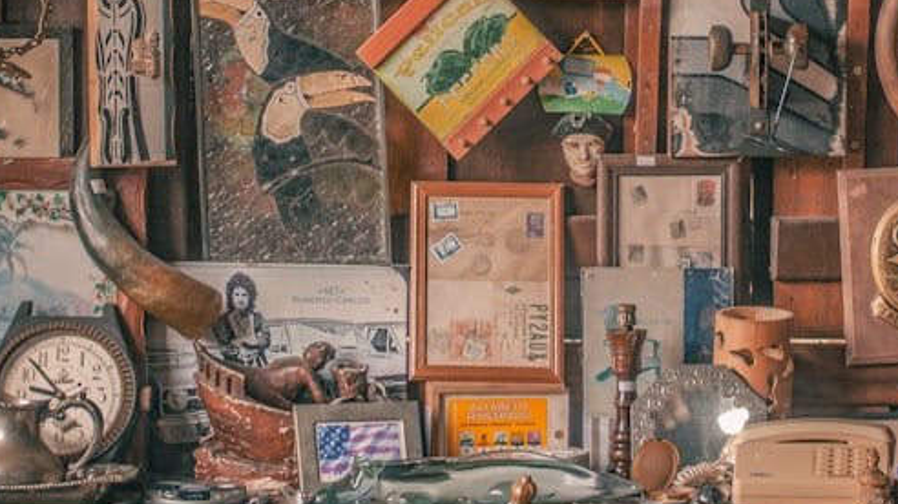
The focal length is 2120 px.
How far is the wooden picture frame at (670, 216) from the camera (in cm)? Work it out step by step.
Edges: (595, 216), (745, 216)
Physical size ≈ 32.9 cm
Size in pixels = 745 - 595 = 150 px
Distance = focal length · physical size / size in pixels = 2120 · 32.9 / 150 = 465.0 cm
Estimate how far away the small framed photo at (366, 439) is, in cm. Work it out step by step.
Edges: (296, 450), (423, 450)
Physical size ≈ 27.1 cm
Size in pixels = 423 - 296 = 127 px
Distance = focal length · physical size / size in pixels = 2120 · 27.1 / 127 = 452.4 cm
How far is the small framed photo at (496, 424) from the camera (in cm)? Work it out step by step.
Edges: (427, 419), (569, 419)
Physical size ≈ 31.3 cm
Size in pixels = 569 - 427 = 142 px
Distance = focal length · physical size / size in pixels = 2120 · 31.3 / 142 = 467.3 cm
